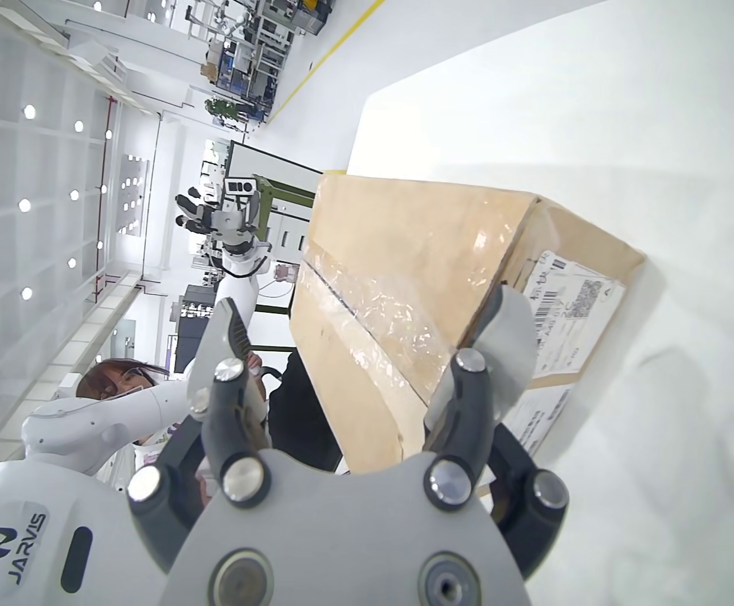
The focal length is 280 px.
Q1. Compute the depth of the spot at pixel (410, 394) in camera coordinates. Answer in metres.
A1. 0.172 metres

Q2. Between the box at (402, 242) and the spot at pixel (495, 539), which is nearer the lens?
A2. the spot at pixel (495, 539)

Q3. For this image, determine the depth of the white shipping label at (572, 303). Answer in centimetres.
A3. 15.8 centimetres

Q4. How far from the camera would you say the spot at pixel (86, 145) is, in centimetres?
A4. 478.3 centimetres

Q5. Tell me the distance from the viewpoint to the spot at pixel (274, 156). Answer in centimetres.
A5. 164.1 centimetres

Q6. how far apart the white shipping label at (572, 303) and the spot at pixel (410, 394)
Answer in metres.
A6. 0.114 metres

